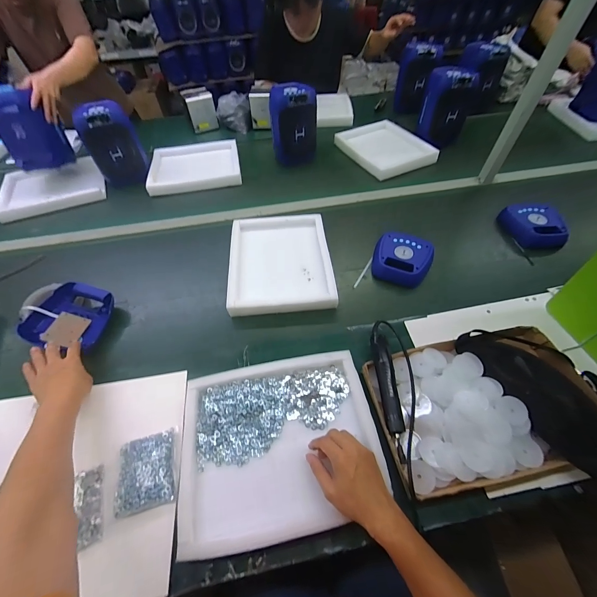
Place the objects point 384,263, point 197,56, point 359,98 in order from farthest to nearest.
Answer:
1. point 197,56
2. point 359,98
3. point 384,263

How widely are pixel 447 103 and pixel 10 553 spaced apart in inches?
58.26

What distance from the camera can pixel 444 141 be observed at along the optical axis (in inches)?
43.14

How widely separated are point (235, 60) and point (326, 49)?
4.214 ft

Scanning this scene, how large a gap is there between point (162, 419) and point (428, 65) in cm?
158.3

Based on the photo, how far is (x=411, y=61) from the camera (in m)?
1.185

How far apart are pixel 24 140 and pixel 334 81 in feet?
4.292

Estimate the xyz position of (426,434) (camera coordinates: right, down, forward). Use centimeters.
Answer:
(23.9, 25.4, 53.1)

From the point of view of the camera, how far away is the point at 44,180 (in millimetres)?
1059

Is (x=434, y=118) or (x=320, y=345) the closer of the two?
(x=320, y=345)

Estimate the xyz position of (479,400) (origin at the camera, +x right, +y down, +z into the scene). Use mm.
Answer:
(337, 190, 530)

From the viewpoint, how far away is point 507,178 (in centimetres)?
120.2

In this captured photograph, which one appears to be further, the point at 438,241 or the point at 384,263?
the point at 438,241

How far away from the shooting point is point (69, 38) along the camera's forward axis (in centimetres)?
104.9

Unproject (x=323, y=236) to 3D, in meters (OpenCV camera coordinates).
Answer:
(0.074, -0.183, 0.836)

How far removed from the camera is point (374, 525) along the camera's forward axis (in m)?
0.416

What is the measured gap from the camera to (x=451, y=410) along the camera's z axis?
0.537 m

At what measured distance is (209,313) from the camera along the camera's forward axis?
738 mm

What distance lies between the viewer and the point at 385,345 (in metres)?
0.601

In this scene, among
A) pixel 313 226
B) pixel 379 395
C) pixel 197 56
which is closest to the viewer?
pixel 379 395

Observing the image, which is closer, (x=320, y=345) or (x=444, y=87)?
(x=320, y=345)

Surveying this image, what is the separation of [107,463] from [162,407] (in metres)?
0.127

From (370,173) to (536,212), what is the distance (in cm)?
52.7
